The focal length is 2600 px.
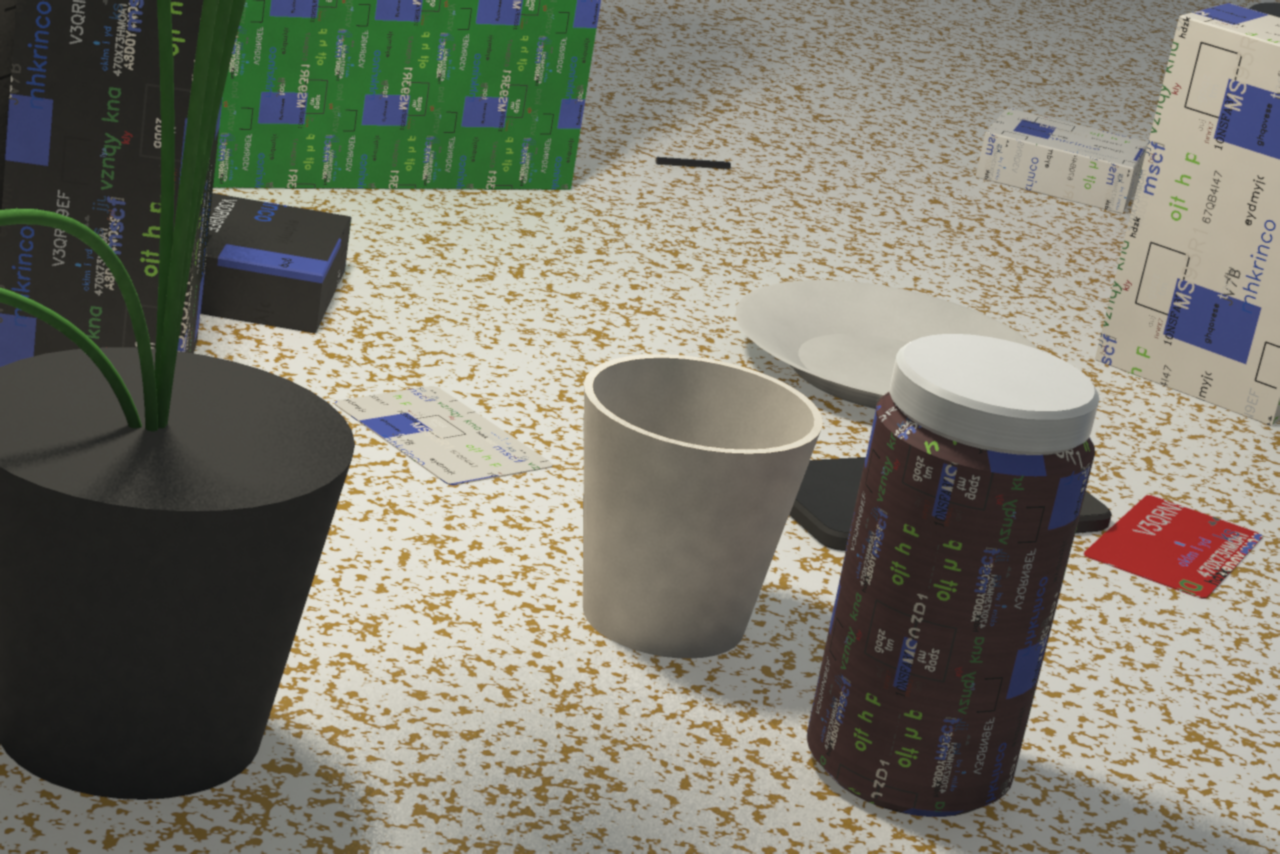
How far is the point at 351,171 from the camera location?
1352 millimetres

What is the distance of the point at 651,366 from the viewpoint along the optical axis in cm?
96.1

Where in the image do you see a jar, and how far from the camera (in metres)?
[952,573], 0.820 metres

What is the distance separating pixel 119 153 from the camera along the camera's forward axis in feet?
3.33

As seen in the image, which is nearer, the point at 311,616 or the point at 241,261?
the point at 311,616

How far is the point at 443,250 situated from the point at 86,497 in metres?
0.57

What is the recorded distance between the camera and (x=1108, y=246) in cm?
148.0

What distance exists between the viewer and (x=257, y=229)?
1193mm

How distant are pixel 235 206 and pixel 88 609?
1.601ft

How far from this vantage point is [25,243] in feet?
3.37

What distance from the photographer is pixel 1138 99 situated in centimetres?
180.9

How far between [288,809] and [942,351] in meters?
0.25

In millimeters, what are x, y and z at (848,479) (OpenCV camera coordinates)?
(87, 22, 1089)

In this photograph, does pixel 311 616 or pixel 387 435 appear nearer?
pixel 311 616

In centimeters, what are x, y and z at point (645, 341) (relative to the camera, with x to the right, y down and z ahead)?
(0.3, -4.0, 122.2)

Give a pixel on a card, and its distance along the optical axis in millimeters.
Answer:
(1174, 546), 1099 millimeters

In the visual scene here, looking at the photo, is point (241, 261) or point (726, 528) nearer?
point (726, 528)

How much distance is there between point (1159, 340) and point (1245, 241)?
68mm

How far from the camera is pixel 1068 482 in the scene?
2.680 ft
